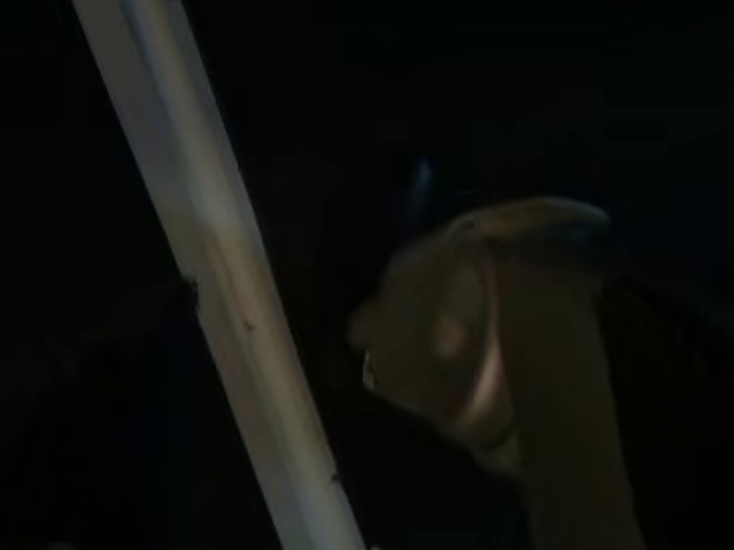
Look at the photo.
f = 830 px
How far away from the viewer does pixel 668,297 sit?
A. 4 in
B. 3 in
A
Give me the depth of the pale strip located at 236,319.
A. 25 in
B. 41 in
C. 105 in
D. 65 in
A
From this vantage point, how far off is pixel 234,512?
A. 27 in
B. 12 in
A
So how far away from us is pixel 134,43 in this picture?
A. 14 in
B. 5 in
C. 8 in
D. 23 in
D
Looking at this photo, what's the depth of pixel 126,228?
A. 15 in
B. 9 in
C. 23 in
C
From the camera, how far is pixel 242,89?
A. 35 in
B. 16 in
C. 24 in
C
What depth does the camera see pixel 396,196 at?
A. 16 in
B. 11 in
C. 7 in
D. 24 in
D
